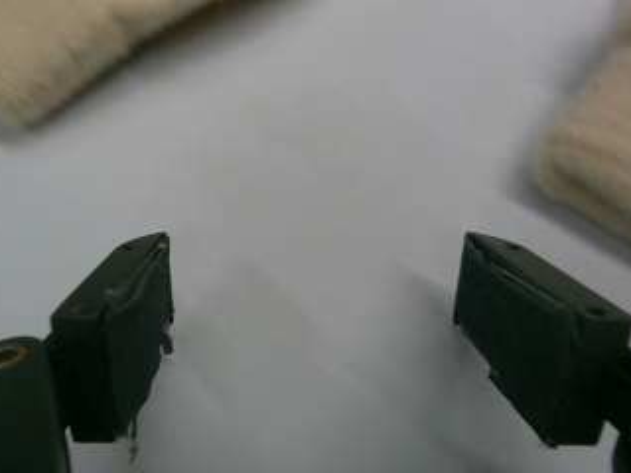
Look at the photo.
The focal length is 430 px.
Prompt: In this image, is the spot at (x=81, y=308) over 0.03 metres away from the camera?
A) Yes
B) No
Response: A)

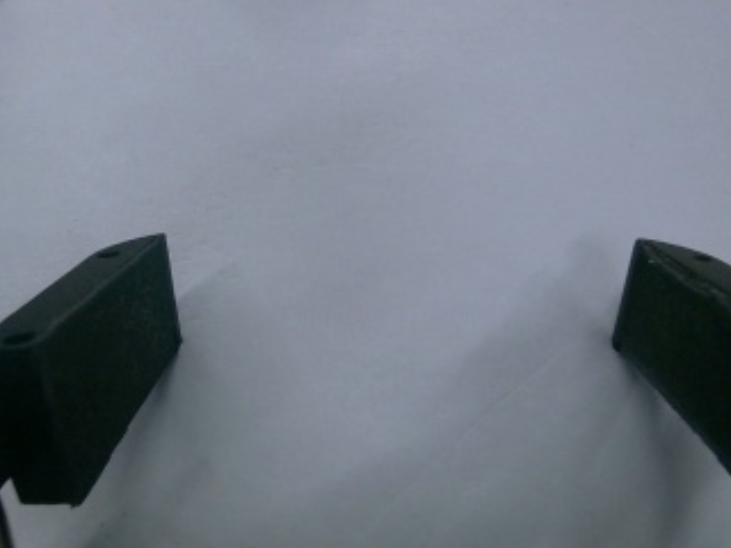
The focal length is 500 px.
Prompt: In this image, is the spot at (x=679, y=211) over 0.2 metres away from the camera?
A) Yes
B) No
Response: B)

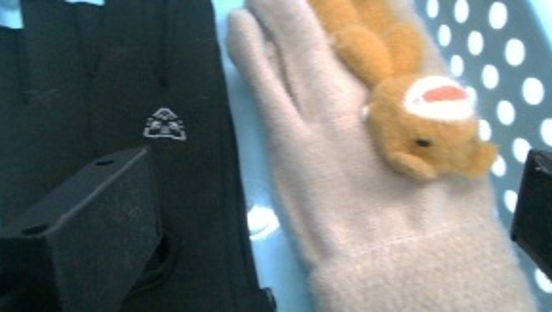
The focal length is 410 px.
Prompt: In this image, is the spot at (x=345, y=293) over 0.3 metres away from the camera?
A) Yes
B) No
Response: B)

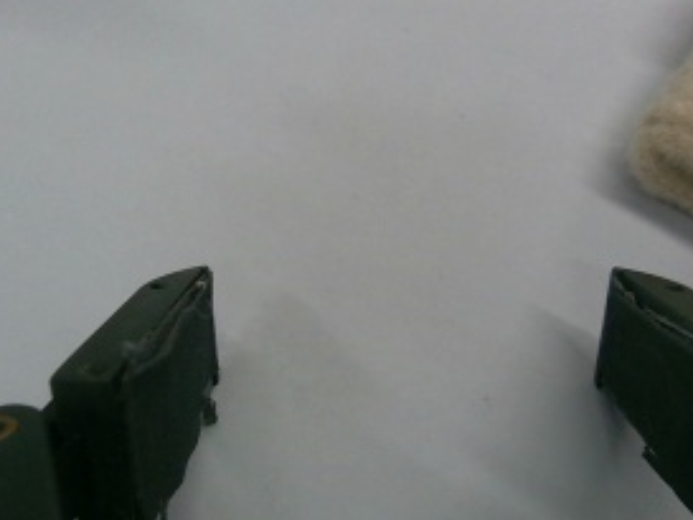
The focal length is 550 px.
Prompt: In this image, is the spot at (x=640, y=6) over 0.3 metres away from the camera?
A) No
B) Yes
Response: A)

